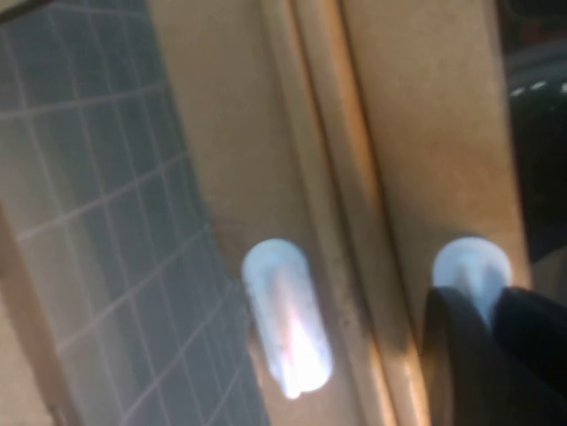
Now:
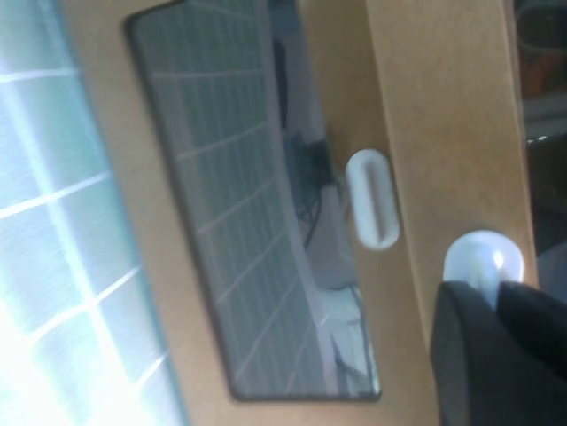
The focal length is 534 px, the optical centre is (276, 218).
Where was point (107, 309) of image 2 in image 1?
out of view
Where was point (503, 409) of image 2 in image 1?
on the gripper
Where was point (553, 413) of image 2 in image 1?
on the gripper
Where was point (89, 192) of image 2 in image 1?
out of view
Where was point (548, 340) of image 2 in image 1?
on the gripper
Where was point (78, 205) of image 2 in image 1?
out of view
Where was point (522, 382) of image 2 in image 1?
on the gripper
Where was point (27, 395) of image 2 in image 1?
out of view
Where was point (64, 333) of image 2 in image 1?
out of view
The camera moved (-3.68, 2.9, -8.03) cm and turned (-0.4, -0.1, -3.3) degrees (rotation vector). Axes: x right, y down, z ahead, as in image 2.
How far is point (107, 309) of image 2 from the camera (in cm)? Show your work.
Match in image 1: out of view, so can't triangulate
Estimated depth ~ 25.4 cm
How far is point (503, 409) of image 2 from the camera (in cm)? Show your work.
Match in image 1: it moves with the camera, so can't triangulate
Estimated depth ~ 6.7 cm
